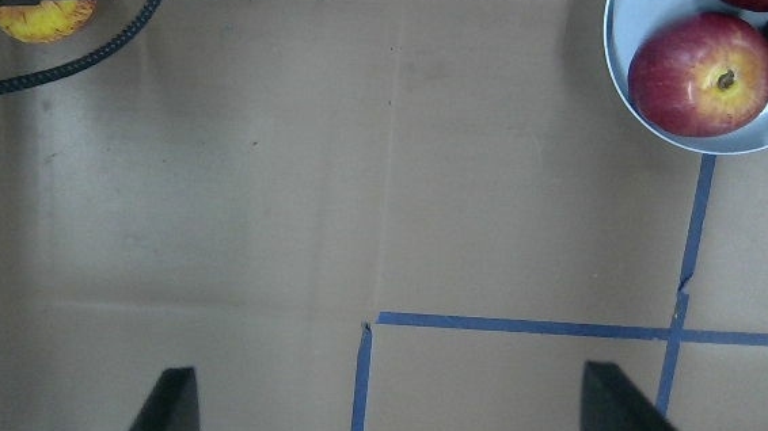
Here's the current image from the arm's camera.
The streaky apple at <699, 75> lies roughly 315 mm from the fingertips.
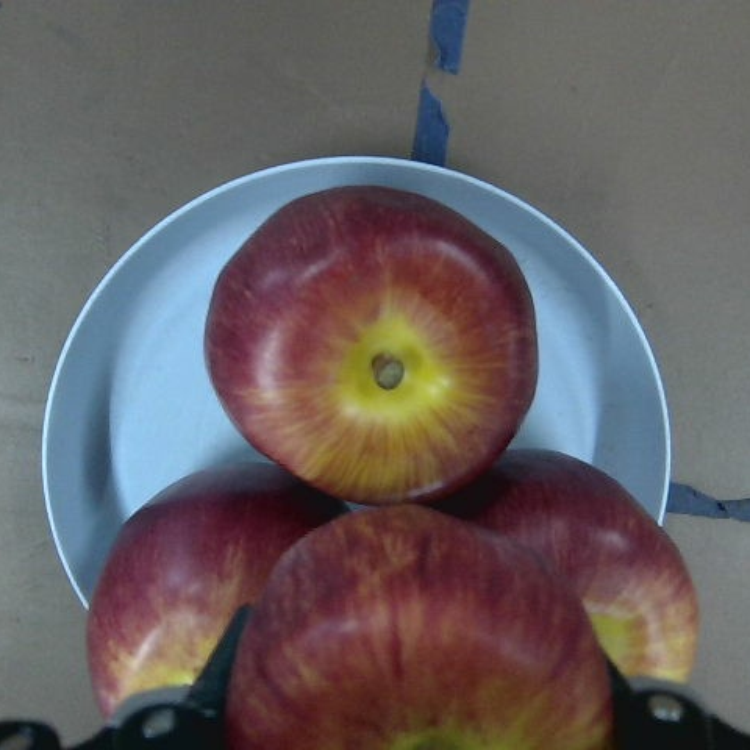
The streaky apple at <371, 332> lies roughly 68 mm from the fingertips.
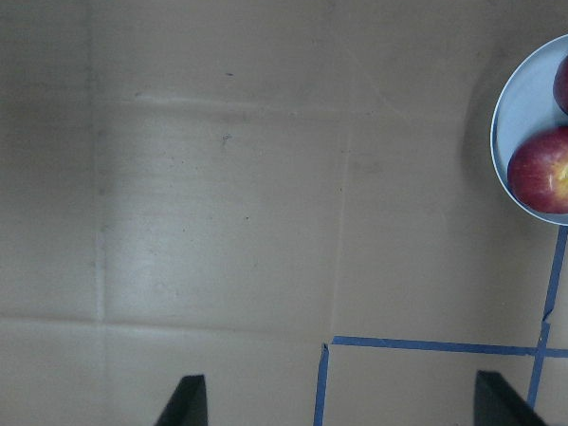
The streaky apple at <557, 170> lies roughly 315 mm from the fingertips.
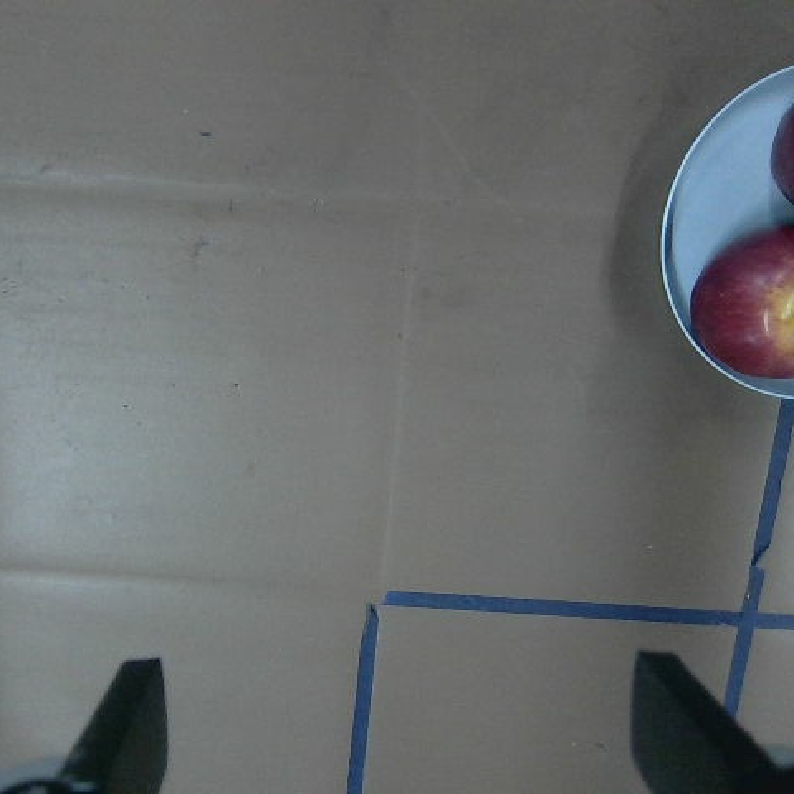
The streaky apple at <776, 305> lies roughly 315 mm from the fingertips.
